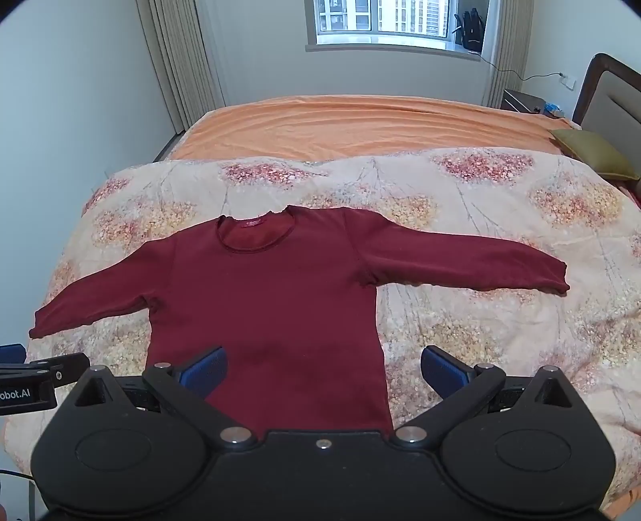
What distance is the point at (x=387, y=372) from the camera at? Roughly is fine.
42 centimeters.
depth from camera for the point at (x=172, y=254)
Roughly is fine.
57 centimeters.
What's the 3D distance the point at (x=307, y=108) to the point at (x=329, y=131)? Roughly is fine.
28 centimeters.
The point at (x=307, y=108) and the point at (x=314, y=305): which of them is farther from the lens?
The point at (x=307, y=108).
What is the direct line distance between the point at (x=387, y=372) and the point at (x=172, y=254)? Roughly is fine.
47 centimeters.
Kindly provide the distance between the point at (x=314, y=305) and the point at (x=298, y=147). Roughly is fine.
75 centimeters.
Along the viewing direction, how far away is the point at (x=358, y=151)? Roughly is fine.
98 centimeters.
Guess how far the point at (x=298, y=147) is from the lens. Roughly is fine.
102 centimeters.
